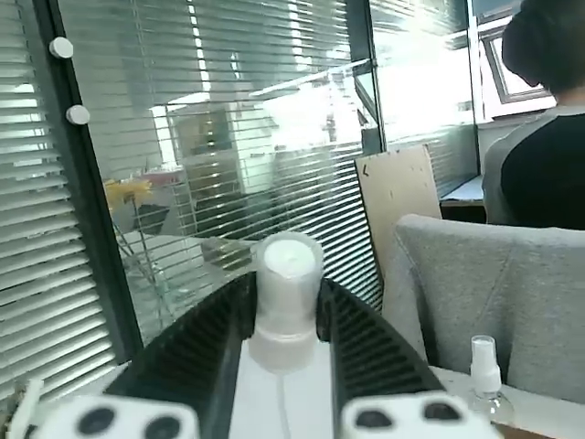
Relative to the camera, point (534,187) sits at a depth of 30 inches.
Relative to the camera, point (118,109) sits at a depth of 30 inches.
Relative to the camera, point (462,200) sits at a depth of 61 inches.
